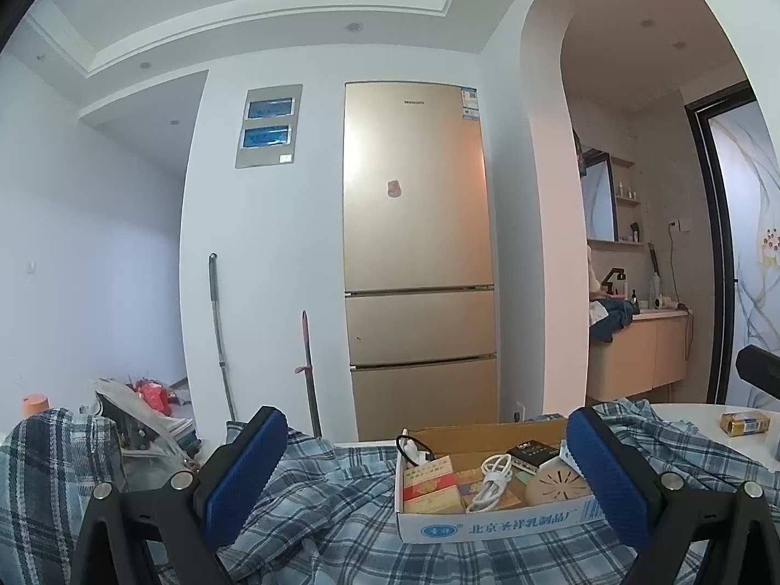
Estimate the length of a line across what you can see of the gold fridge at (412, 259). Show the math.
True size ≈ 52.0 cm
Edge pixels: (344, 262), (491, 257)
Apparent size = √((491 − 344)² + (262 − 257)²) = 147 px
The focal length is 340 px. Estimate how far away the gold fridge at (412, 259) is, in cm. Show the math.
Depth = focal length × true size ÷ apparent size = 340 × 52.0 ÷ 147 = 120.3 cm
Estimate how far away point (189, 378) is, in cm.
143.7
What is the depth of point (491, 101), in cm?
161.1
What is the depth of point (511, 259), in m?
1.61
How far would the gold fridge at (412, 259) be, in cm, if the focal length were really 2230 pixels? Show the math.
Depth = focal length × true size ÷ apparent size = 2230 × 52.0 ÷ 147 = 788.8 cm
